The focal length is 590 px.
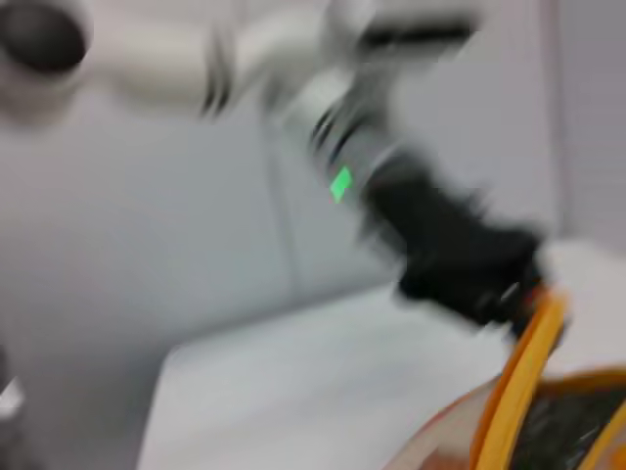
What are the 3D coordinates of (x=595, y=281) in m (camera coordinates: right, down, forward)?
(0.364, 0.060, 0.790)

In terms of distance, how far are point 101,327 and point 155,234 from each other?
159mm

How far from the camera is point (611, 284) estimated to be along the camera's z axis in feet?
2.527

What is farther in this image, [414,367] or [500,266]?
[414,367]

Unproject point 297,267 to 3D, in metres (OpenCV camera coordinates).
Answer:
(-0.033, 0.048, 0.903)

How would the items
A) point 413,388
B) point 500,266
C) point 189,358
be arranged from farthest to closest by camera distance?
point 189,358 > point 413,388 > point 500,266

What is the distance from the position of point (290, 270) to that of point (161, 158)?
0.250 m

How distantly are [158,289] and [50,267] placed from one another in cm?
14.9

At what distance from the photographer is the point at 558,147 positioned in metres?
0.924

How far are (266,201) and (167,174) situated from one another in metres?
0.144

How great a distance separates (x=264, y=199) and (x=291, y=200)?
4.1 cm

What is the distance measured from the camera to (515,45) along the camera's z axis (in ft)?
2.865

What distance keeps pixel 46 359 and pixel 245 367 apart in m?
0.316

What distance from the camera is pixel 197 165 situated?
84.1cm

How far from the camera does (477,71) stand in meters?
0.875

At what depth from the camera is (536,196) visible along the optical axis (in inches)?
36.97

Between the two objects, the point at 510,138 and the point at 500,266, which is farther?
the point at 510,138

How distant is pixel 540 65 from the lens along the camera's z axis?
88.7 centimetres

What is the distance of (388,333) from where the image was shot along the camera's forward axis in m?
0.767

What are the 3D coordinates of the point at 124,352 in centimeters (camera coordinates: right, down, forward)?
(-28.9, 17.1, 88.4)

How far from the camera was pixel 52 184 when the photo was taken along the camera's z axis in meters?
0.813

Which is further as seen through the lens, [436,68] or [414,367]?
[436,68]

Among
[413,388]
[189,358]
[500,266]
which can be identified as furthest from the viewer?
[189,358]
